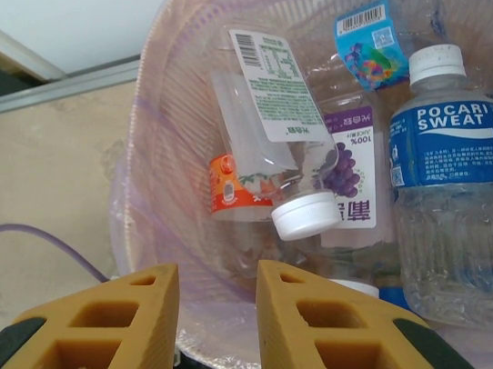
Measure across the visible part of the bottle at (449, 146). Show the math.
Physical size ≈ 16.4 cm
Edges: (449, 44), (449, 323)
Size in the image = 323 - 44 = 279 px
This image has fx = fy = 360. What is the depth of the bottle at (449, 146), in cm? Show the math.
Distance = focal length · physical size / size in the image = 360 · 16.4 / 279 = 21.2 cm
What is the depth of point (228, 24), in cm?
26.3
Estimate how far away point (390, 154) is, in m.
0.228
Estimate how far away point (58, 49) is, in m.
0.758
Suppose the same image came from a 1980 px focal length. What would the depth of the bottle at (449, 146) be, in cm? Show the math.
Distance = focal length · physical size / size in the image = 1980 · 16.4 / 279 = 116.4 cm
